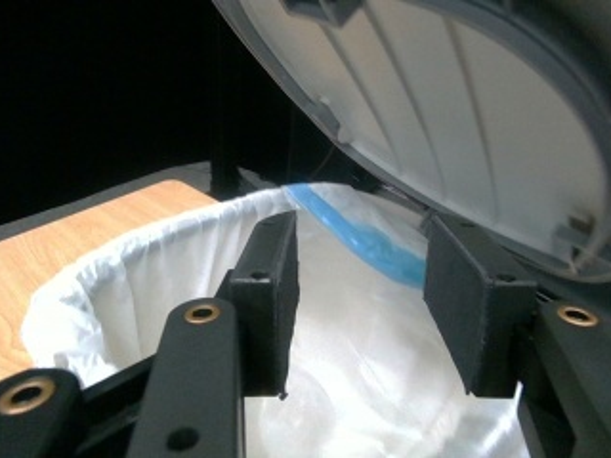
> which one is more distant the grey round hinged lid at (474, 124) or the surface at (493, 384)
The grey round hinged lid at (474, 124)
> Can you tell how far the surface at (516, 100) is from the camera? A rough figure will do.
12 centimetres
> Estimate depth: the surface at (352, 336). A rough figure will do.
31 centimetres
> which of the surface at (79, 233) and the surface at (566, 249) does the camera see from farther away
The surface at (79, 233)
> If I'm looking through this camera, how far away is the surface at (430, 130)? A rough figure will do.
18 centimetres
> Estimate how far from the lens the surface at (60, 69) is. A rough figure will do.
132 centimetres
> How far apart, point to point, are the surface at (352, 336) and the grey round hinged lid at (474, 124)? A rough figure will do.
20 centimetres
